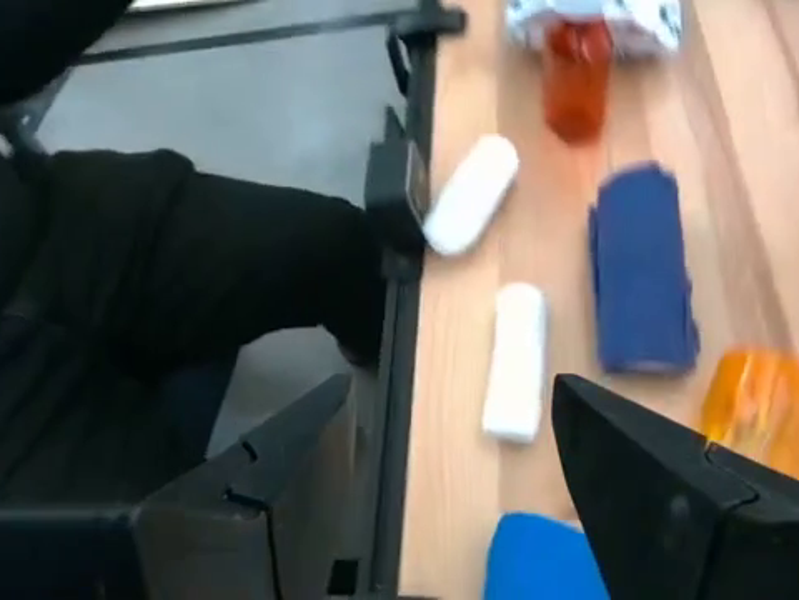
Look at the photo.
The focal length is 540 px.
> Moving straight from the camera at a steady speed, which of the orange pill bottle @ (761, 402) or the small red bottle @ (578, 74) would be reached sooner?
the orange pill bottle
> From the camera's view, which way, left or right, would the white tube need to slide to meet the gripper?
left
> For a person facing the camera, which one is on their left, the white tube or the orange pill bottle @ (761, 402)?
the orange pill bottle
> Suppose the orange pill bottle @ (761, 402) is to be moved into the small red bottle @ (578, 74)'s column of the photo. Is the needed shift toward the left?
yes
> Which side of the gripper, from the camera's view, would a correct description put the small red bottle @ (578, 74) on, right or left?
right
